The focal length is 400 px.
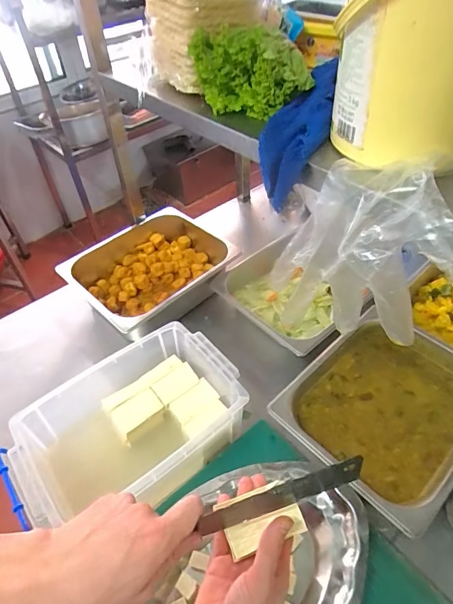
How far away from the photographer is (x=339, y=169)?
1.414 feet

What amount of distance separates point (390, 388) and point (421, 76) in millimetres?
545

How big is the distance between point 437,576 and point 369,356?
0.362 m

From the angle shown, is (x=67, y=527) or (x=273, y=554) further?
(x=273, y=554)

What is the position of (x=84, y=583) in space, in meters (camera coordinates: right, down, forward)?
(-0.102, 0.203, 0.288)

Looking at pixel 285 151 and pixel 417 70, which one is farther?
pixel 285 151

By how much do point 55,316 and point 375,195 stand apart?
2.617 ft

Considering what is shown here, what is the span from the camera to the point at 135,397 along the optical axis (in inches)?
28.13

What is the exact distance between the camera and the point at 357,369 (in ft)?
2.558

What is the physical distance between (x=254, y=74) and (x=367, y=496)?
613mm

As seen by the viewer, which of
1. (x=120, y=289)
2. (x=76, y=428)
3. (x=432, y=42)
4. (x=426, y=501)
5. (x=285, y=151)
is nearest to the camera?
(x=432, y=42)

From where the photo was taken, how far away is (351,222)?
425 millimetres

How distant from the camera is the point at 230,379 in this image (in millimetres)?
655

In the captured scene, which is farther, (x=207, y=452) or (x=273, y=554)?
(x=207, y=452)

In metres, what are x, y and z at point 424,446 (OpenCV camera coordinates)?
(0.331, 0.242, 0.667)

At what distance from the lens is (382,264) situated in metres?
0.406

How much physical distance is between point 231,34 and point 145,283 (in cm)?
59.3

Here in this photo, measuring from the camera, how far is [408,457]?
0.657 m

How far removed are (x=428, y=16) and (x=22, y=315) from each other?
38.30 inches

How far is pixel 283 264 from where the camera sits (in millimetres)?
493

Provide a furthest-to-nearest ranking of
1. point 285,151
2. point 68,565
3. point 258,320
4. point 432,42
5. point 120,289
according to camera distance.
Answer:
point 120,289, point 258,320, point 285,151, point 432,42, point 68,565

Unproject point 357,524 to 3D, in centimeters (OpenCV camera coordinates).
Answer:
(18.1, 30.9, 55.5)

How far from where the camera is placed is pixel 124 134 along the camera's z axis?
237.8 centimetres
